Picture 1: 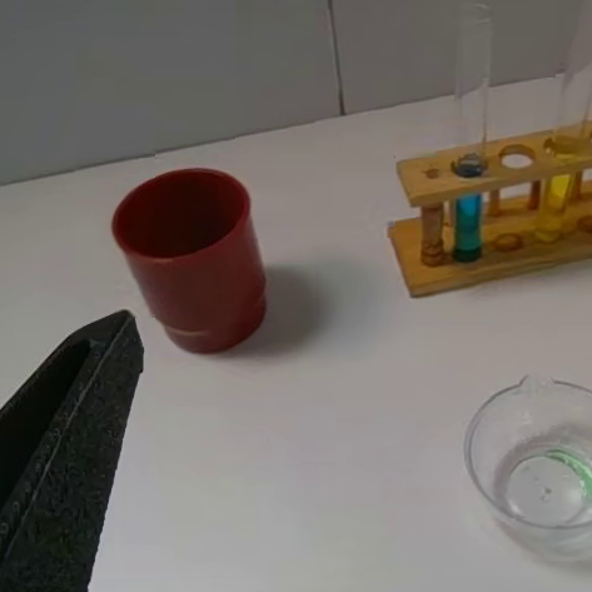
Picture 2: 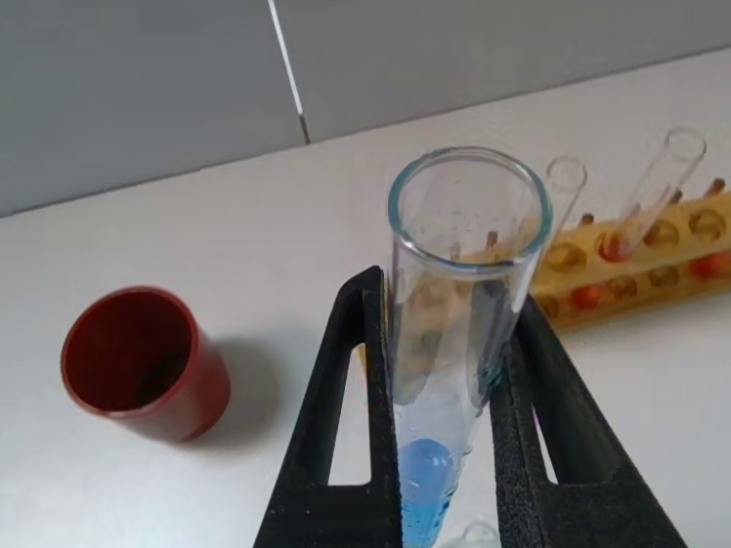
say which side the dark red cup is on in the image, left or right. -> Left
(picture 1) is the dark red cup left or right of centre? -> Left
